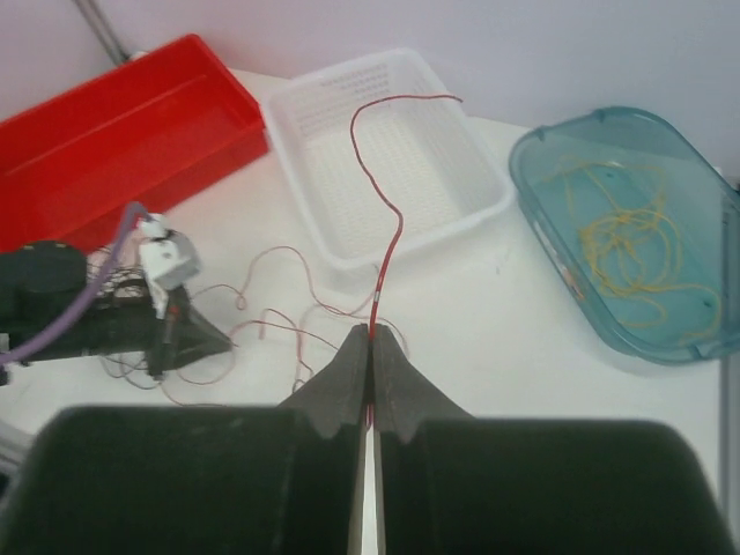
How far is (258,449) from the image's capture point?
3.3 cm

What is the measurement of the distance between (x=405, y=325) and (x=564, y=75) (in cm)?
44.0

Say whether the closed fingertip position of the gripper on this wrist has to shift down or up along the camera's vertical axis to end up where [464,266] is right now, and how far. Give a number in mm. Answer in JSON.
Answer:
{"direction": "up", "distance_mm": 42}

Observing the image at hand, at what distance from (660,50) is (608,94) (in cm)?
8.6

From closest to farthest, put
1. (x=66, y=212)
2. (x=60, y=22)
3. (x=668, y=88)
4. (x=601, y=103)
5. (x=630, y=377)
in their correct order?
(x=630, y=377), (x=668, y=88), (x=601, y=103), (x=66, y=212), (x=60, y=22)

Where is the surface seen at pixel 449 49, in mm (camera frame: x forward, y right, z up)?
(690, 120, 361)

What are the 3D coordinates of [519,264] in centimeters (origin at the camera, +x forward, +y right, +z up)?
(64.5, 21.3, 2.8)

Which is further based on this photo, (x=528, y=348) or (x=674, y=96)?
(x=674, y=96)

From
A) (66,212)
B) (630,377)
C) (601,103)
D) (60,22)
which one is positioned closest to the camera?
(630,377)

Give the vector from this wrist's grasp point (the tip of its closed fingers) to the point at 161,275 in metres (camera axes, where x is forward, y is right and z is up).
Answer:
(0.264, -0.192, 0.025)

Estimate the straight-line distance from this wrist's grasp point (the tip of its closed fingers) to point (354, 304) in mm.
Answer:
484

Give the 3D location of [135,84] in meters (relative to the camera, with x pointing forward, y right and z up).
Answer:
(0.810, -0.427, 0.360)

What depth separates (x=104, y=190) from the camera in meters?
0.757

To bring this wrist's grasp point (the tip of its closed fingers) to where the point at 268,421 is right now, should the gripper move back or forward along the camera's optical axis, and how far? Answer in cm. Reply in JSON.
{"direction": "back", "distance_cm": 11.5}

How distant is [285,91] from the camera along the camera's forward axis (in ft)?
2.273

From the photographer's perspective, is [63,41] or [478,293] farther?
[63,41]

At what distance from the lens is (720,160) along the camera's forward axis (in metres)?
0.694

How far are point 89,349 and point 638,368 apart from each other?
0.625 metres

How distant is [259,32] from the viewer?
78.8 cm

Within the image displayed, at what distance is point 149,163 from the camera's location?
779 millimetres

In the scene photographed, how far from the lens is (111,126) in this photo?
2.703 feet

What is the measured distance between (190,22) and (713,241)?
93.4cm

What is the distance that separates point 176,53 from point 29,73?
0.264m

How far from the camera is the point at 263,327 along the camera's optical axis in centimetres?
62.5

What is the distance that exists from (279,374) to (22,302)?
0.301 meters

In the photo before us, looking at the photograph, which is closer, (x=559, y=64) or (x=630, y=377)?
(x=630, y=377)

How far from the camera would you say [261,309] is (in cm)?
63.8
